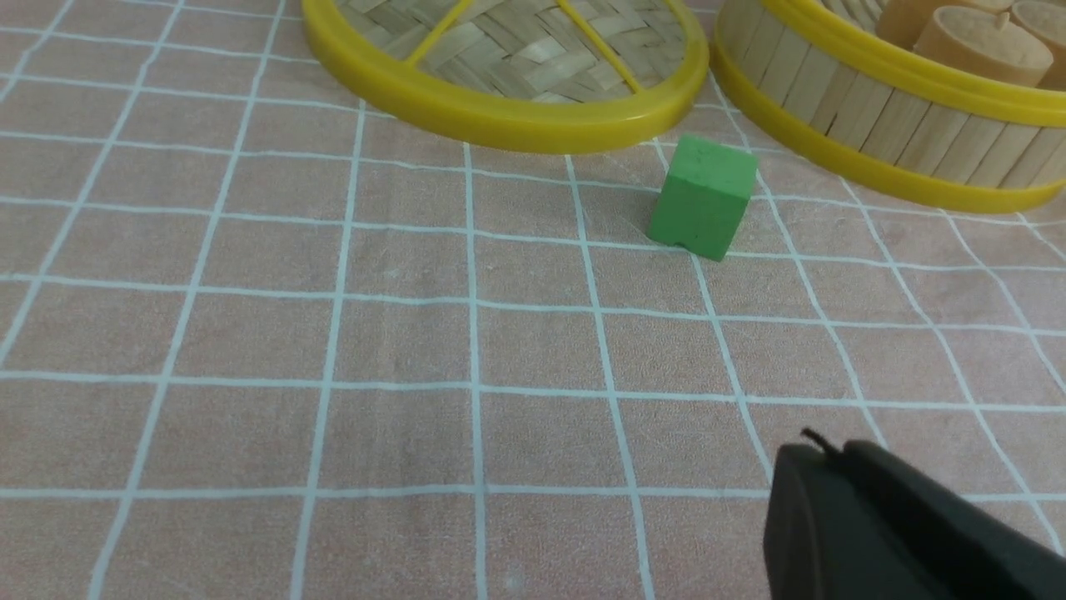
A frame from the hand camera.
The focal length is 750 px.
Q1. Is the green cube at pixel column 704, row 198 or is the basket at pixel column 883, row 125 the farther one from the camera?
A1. Probably the basket.

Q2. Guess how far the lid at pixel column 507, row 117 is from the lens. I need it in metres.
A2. Estimated at 0.338 m.

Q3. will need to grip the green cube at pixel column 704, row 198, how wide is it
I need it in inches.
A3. Close to 1.3 in.

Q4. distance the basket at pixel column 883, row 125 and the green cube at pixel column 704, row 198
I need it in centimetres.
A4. 12.3 cm

